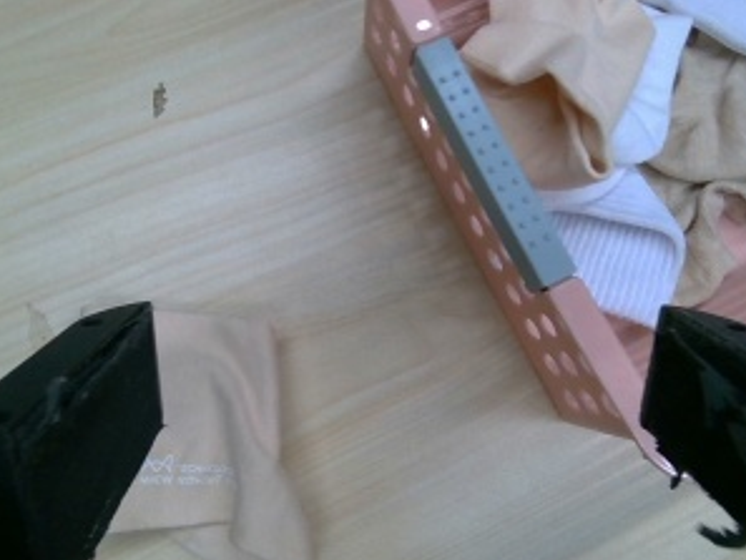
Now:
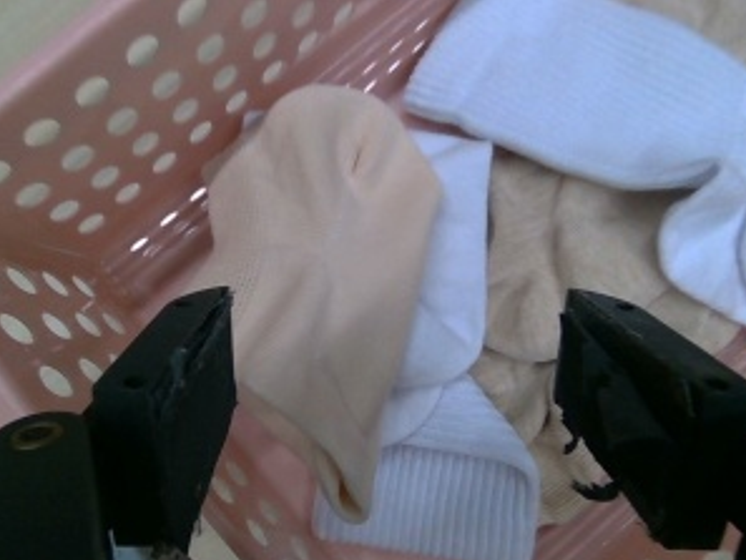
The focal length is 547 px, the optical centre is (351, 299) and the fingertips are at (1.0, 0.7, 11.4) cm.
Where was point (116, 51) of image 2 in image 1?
out of view
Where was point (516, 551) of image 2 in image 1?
[656, 309]
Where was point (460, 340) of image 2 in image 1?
[649, 134]
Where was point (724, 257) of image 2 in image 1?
out of view
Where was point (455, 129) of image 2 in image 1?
[665, 10]
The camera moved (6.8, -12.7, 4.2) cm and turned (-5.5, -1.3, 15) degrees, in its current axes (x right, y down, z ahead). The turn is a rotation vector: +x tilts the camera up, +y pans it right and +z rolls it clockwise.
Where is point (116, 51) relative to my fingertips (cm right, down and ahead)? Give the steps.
Same point in image 1: out of view, so can't triangulate
Depth: about 12.3 cm
Right of the camera = (x - centre x) * depth / focal length = (116 - 351) * 12.3 / 547 = -5.3 cm
Down from the camera = (y - centre y) * depth / focal length = (51 - 299) * 12.3 / 547 = -5.6 cm
From the fingertips = (right, down, depth) - fingertips = (-5.3, -5.6, 12.3) - (1.0, 0.7, 11.4) = (-6.3, -6.3, 0.9) cm
Between the fingers? no
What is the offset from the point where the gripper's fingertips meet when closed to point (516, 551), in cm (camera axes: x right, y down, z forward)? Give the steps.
Same point in image 1: (656, 309)
Lens distortion: small
With the camera's turn undone = (656, 309) rotated by (5.5, 1.3, -15) degrees = (661, 174)
Parallax in y = 174 - 551 = -377 px
Pixels from centre = 174 - 299 = -125 px
Depth = (focal length * move down - pixels from centre * move ahead) / parallax = (547 * (-12.7) - (-125) * 4.2) / (-377) = (-6946.9 - (-525)) / (-377) = -6421.9 / (-377) = 17.0 cm
Right of the camera = (x - centre x) * depth / focal length = (516 - 351) * 17.0 / 547 = 5.1 cm
Down from the camera = (y - centre y) * depth / focal length = (551 - 299) * 17.0 / 547 = 7.8 cm
From the fingertips = (right, down, depth) - fingertips = (5.1, 7.8, 17.0) - (1.0, 0.7, 11.4) = (4.1, 7.1, 5.6) cm
Between the fingers? no
